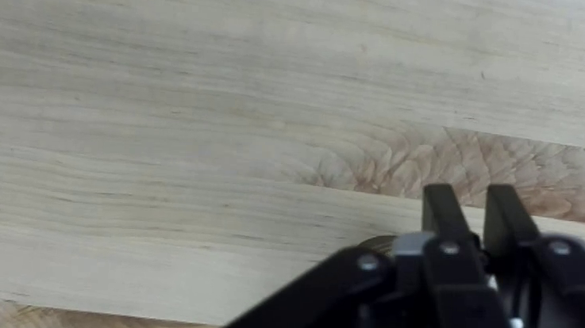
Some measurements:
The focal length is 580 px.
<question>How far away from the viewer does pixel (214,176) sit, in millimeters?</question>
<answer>319mm</answer>
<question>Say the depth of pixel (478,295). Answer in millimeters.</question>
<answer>98mm</answer>
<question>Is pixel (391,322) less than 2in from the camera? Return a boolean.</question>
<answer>False</answer>
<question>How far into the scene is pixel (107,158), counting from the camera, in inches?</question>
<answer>12.6in</answer>
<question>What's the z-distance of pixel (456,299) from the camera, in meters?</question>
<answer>0.098m</answer>
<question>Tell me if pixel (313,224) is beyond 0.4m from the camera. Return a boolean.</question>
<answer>False</answer>
